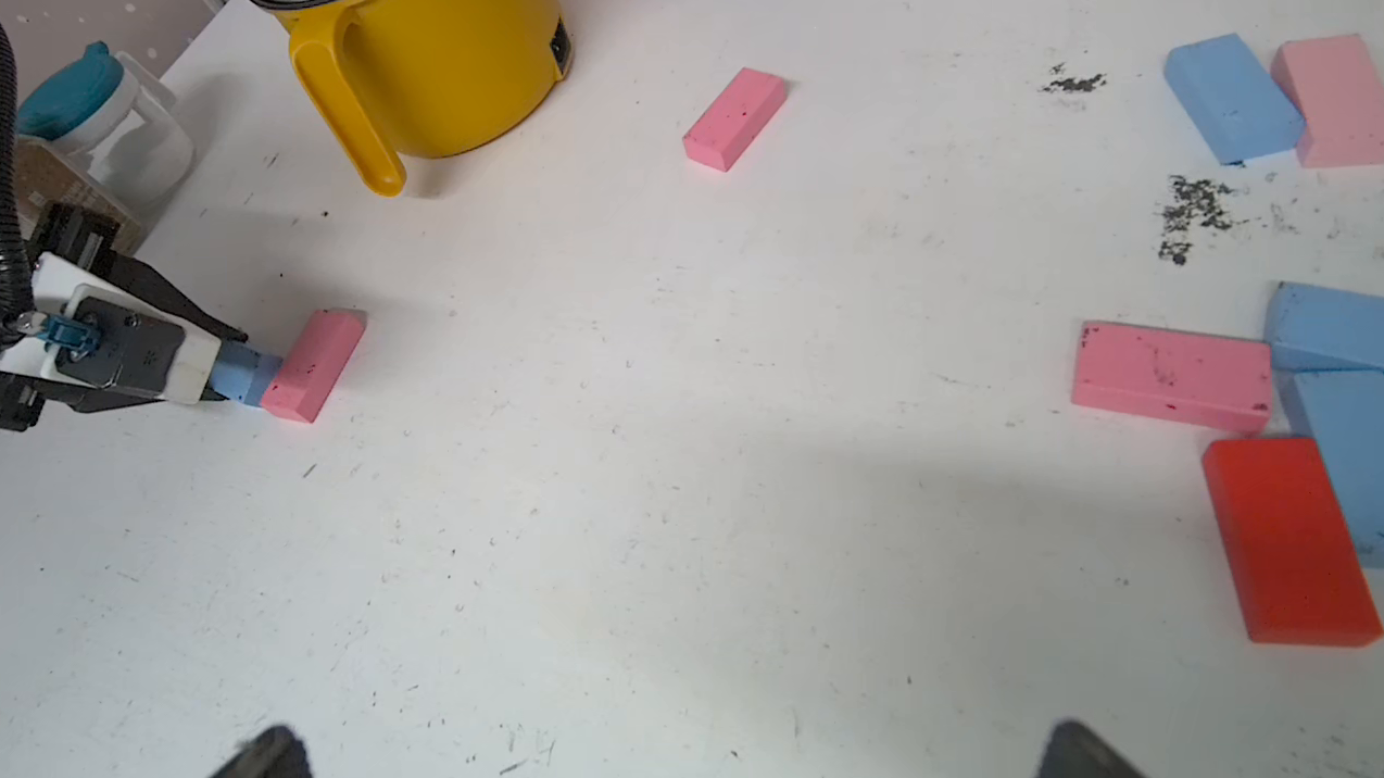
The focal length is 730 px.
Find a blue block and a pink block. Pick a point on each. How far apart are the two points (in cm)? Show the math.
Blue block: at (1348, 409), depth ≈ 24.7 cm
Pink block: at (1146, 372), depth ≈ 27.2 cm
Difference across the image ≈ 5.4 cm
Depth difference = 27.2 − 24.7 = 2.5 cm
Total distance = √(difference across the image² + depth difference²) = √(5.4² + 2.5²) = 6.0 cm
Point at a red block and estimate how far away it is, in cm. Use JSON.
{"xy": [1305, 599], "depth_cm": 22.5}
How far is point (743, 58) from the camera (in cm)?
45.9
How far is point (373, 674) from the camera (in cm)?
31.2
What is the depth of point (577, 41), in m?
0.52
